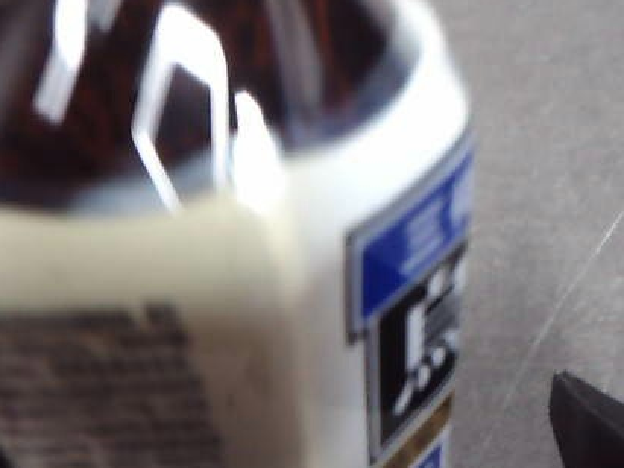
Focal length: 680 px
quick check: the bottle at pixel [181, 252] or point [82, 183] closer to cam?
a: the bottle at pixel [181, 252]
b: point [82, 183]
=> a: the bottle at pixel [181, 252]
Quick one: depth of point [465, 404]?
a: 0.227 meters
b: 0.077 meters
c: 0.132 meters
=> a: 0.227 meters
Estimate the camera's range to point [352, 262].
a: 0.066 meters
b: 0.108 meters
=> a: 0.066 meters
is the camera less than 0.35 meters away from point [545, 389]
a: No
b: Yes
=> b: Yes
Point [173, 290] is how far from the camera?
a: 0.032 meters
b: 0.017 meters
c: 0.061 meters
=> c: 0.061 meters
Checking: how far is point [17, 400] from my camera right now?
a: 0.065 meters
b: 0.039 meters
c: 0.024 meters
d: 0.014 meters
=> a: 0.065 meters
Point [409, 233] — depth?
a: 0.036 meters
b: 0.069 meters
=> b: 0.069 meters
